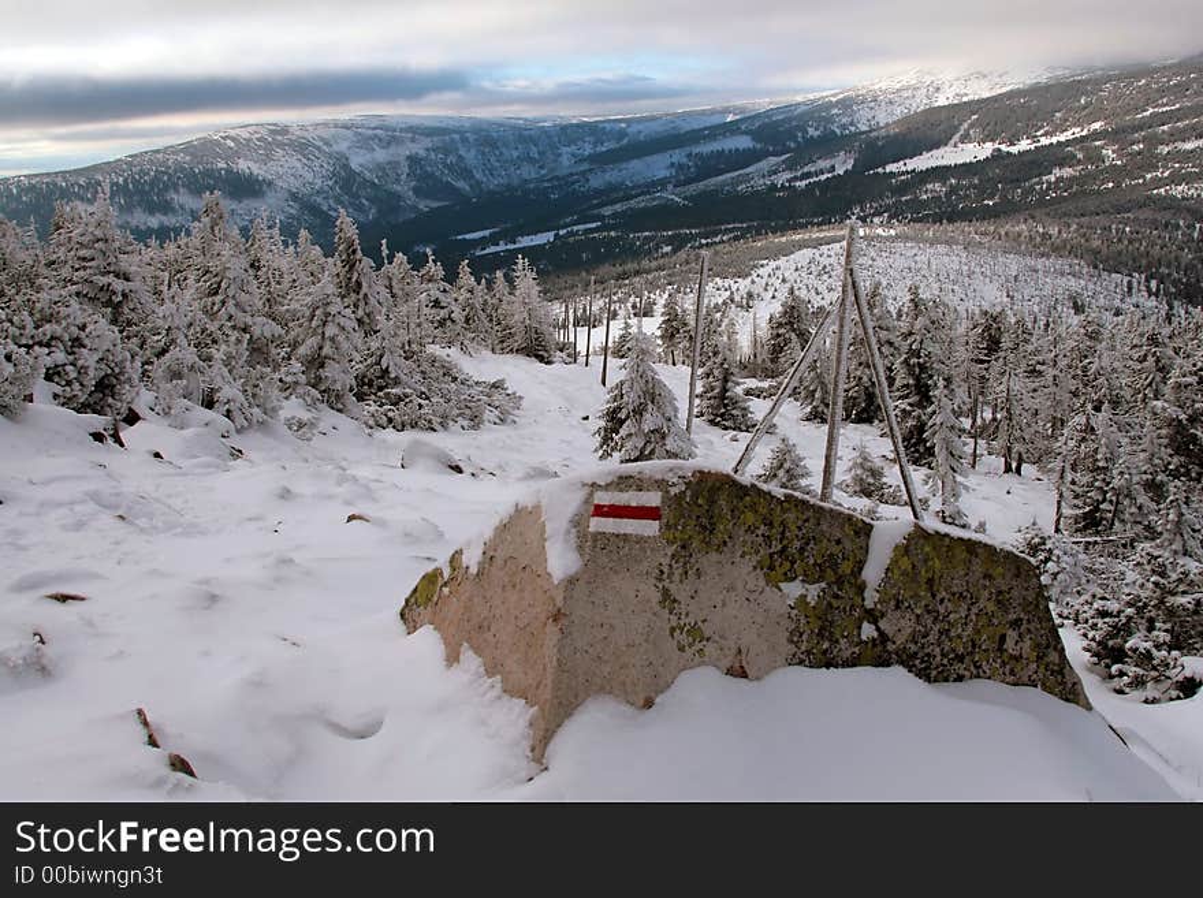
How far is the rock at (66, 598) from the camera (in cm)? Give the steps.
Edges: (44, 596), (86, 600)
Actual size: about 35.8 cm
Apparent size = sqrt((86 - 44)^2 + (600 - 596)^2) = 42 px
Focal length: about 710 px
Depth = focal length * actual size / apparent size = 710 * 35.8 / 42 = 605.2 cm
